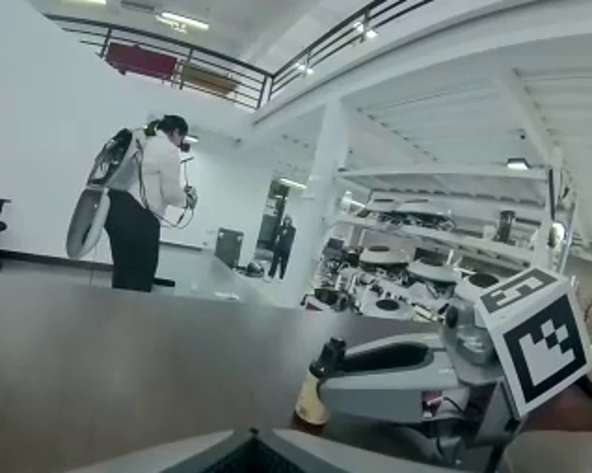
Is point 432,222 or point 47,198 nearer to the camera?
point 432,222

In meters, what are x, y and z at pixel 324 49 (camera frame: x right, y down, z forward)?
(0.449, -2.596, 3.719)

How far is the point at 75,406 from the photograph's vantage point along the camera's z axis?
5.17 inches

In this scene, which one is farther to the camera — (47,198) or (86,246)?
(47,198)

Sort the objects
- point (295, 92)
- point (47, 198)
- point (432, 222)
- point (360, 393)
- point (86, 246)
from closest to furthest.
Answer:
point (360, 393) < point (86, 246) < point (432, 222) < point (47, 198) < point (295, 92)

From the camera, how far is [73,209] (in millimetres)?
2529

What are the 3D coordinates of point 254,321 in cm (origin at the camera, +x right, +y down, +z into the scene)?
(-6.4, 13.1, 41.9)

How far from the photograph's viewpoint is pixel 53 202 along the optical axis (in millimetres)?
2395

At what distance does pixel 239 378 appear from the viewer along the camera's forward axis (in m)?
0.241

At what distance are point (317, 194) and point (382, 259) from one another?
102.3 cm

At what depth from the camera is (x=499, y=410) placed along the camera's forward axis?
0.479 feet

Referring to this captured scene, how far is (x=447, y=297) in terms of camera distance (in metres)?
1.621

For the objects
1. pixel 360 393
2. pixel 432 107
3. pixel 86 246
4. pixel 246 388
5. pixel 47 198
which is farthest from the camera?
pixel 432 107

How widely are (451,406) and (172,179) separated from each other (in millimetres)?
1686

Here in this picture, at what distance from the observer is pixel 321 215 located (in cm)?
286.6

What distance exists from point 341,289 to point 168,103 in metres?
3.943

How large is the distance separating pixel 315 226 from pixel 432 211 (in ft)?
3.796

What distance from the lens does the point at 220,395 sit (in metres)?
0.206

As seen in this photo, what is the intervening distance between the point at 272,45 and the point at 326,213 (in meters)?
4.945

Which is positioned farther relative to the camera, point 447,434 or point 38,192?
point 38,192

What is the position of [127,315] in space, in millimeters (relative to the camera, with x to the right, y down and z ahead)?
(-211, 94, 302)

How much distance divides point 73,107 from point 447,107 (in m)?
3.869

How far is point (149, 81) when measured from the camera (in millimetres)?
4120
